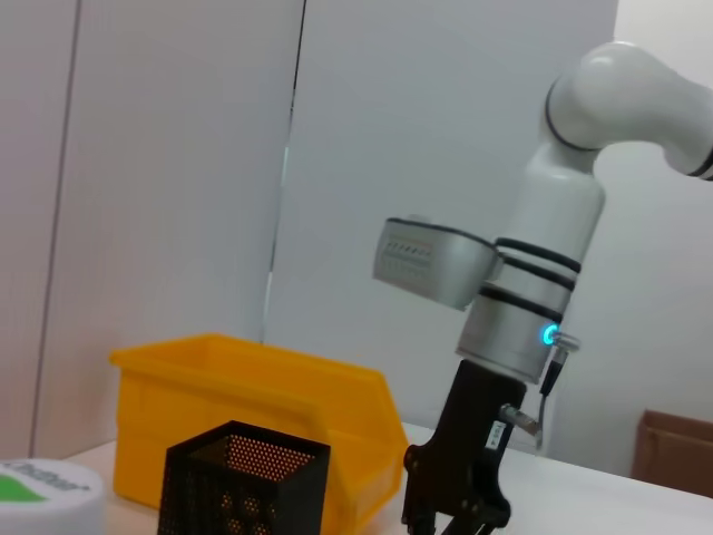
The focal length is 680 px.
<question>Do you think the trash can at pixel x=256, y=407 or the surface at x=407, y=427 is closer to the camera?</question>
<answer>trash can at pixel x=256, y=407</answer>
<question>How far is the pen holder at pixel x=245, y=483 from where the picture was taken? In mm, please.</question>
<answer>354</answer>
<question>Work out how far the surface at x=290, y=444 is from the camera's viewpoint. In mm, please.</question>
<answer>424</answer>
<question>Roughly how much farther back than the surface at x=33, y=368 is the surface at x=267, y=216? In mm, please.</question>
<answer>364</answer>
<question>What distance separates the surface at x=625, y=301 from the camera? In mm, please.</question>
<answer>2812</answer>
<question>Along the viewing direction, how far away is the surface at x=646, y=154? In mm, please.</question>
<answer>2748</answer>
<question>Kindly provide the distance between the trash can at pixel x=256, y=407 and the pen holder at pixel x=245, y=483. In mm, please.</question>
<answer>135</answer>
